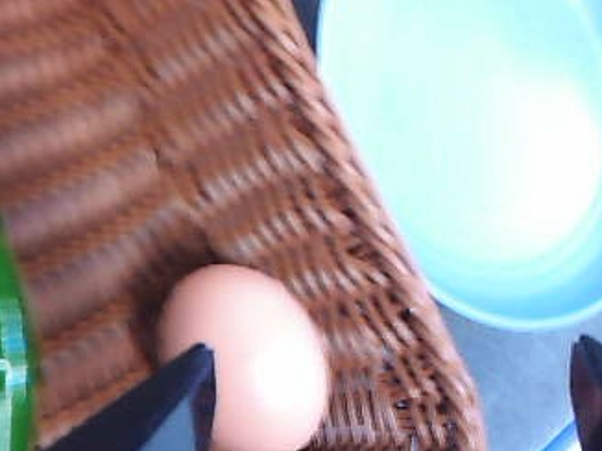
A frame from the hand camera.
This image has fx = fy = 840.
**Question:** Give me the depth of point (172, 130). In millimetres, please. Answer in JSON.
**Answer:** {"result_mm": 280}

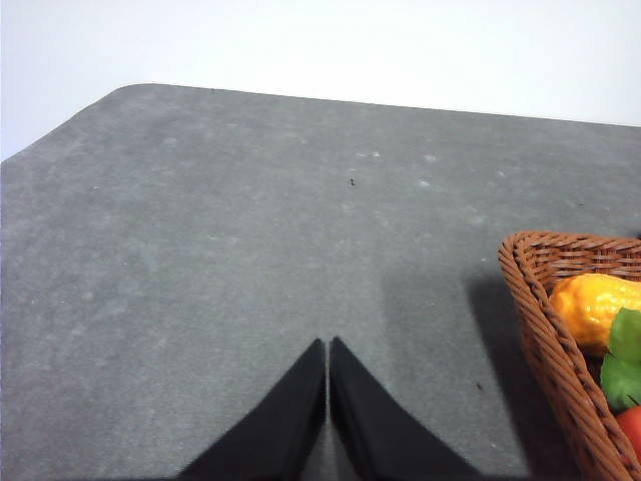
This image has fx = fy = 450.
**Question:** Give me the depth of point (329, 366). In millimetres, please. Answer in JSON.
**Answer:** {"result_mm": 115}

